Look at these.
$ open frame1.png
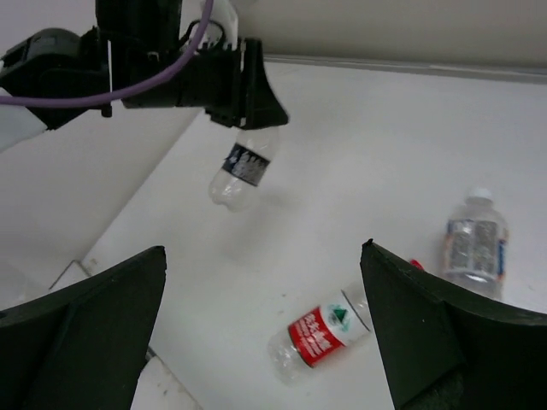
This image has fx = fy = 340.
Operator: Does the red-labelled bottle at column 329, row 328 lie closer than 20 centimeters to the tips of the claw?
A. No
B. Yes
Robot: A
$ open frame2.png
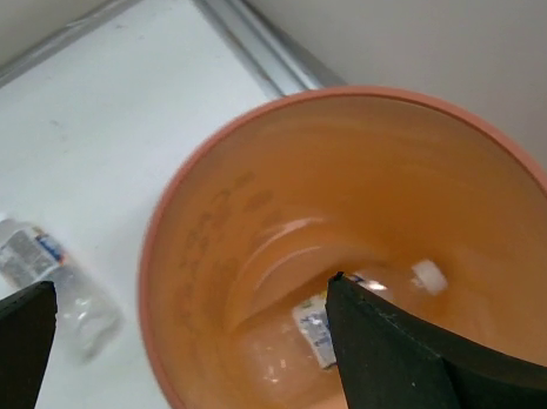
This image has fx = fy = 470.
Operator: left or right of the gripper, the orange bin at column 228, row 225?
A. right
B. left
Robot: A
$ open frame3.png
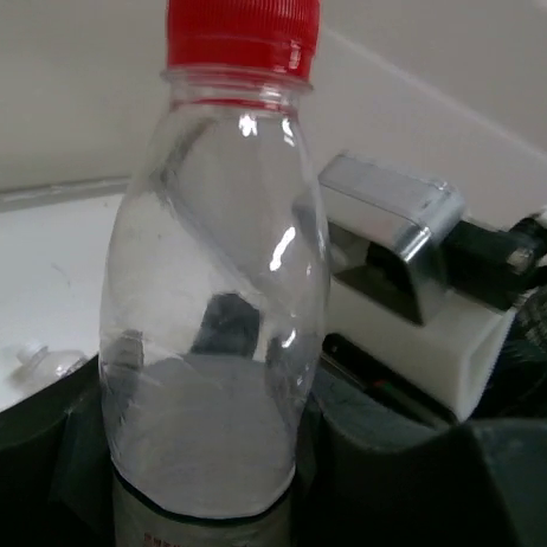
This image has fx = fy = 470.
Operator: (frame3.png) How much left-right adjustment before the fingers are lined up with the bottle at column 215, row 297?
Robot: 0.4 centimeters right.
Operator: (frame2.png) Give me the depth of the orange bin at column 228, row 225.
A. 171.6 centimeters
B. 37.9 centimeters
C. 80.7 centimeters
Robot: B
